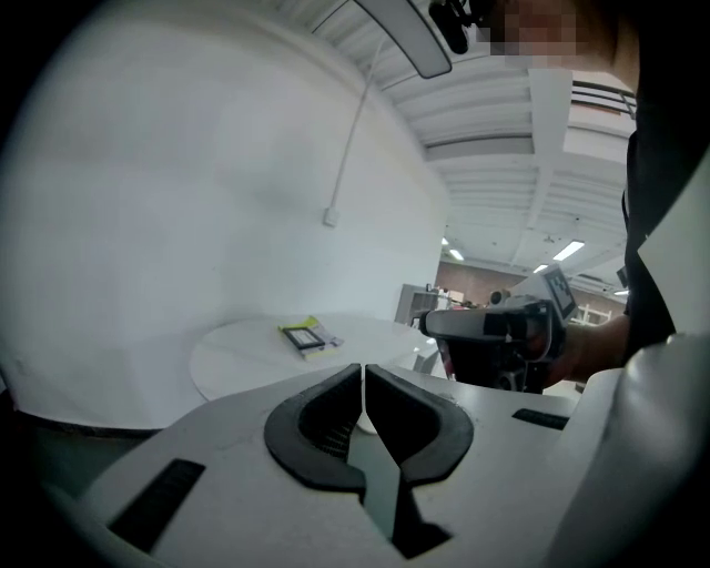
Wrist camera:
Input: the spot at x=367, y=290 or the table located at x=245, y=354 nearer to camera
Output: The table located at x=245, y=354.
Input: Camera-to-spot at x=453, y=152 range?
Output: Approx. 130.6 cm.
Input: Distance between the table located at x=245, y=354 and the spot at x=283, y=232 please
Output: Approx. 55.7 cm.
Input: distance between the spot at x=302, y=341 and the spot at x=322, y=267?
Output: Approx. 47.8 cm.
